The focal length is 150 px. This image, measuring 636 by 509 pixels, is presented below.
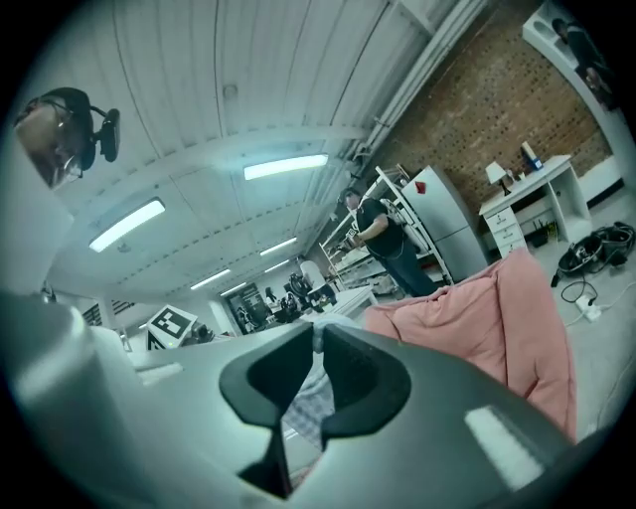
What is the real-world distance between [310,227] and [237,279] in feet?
10.30

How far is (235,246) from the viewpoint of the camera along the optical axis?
145.05 inches

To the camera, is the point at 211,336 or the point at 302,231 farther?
the point at 302,231

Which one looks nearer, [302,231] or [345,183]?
[345,183]

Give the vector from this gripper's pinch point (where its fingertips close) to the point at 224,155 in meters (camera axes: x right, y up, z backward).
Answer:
(-1.079, 1.102, -1.232)

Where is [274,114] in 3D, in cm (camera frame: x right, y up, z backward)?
(-55.5, 160.8, -138.7)

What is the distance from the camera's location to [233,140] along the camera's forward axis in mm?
1343

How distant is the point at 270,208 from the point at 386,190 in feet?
7.95

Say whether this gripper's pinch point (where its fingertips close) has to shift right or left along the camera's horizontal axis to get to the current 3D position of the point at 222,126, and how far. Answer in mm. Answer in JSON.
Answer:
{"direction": "left", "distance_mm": 1067}

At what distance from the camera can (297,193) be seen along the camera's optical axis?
3.23m

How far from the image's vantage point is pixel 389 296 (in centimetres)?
275.5

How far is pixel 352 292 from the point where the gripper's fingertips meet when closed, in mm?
1494

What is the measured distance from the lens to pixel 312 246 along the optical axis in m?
5.37

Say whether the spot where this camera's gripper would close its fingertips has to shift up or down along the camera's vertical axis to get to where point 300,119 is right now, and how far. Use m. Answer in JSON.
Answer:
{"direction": "up", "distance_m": 1.791}

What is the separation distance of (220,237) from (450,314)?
376.7 centimetres

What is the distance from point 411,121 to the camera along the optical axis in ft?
5.61

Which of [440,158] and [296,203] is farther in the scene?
[296,203]

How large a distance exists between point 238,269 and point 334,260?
320.0 centimetres

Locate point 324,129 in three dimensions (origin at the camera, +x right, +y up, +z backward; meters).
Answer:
(0.047, 1.779, -1.878)

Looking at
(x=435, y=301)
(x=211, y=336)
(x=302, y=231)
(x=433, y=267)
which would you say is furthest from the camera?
(x=302, y=231)

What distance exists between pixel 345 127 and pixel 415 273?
242.2 centimetres

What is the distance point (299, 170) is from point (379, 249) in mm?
2103

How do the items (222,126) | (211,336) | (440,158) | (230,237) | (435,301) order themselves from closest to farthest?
(211,336) → (435,301) → (222,126) → (440,158) → (230,237)

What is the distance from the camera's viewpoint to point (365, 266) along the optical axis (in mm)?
3261

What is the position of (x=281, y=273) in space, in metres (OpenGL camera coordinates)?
(-1.374, -0.852, -5.069)

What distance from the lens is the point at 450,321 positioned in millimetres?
352

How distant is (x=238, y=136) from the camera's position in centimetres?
136.5
